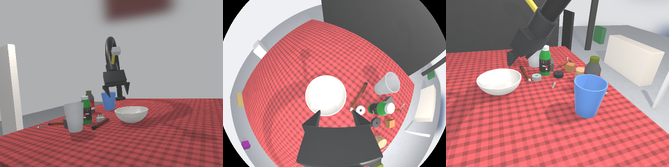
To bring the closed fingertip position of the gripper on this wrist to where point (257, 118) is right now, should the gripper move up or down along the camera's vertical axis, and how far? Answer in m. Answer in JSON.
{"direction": "down", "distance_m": 0.144}

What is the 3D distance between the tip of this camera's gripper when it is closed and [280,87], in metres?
0.298

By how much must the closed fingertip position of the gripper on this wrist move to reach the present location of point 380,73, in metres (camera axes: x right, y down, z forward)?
(0.215, -0.116, 0.141)

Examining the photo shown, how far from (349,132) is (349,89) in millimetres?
206

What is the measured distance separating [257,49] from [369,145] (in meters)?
1.819

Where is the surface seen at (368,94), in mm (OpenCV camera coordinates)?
(137, 45, 278)

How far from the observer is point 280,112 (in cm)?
25.7

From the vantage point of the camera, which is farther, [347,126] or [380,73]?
[380,73]

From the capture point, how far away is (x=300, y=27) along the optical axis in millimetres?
452

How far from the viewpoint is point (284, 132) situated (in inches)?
9.03

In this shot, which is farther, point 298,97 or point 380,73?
point 380,73

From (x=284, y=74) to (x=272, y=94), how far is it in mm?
123

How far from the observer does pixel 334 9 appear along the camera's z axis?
416mm

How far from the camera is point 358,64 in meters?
0.321

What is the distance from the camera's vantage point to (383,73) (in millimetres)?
306

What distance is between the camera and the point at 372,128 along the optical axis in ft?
0.769

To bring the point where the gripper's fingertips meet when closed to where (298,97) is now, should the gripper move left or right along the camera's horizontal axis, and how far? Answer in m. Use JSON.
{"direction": "left", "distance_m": 0.154}

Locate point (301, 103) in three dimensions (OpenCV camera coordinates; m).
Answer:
(-0.135, 0.080, 0.272)

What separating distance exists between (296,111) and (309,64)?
21.6 centimetres

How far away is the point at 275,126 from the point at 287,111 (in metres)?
0.124

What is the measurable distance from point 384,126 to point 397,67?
1.073ft

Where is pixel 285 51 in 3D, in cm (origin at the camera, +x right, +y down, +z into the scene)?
(-30.6, -19.7, 36.4)

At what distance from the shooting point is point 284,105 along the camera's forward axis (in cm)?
26.7

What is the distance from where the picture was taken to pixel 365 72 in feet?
1.011

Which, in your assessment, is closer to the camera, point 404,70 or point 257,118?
point 257,118
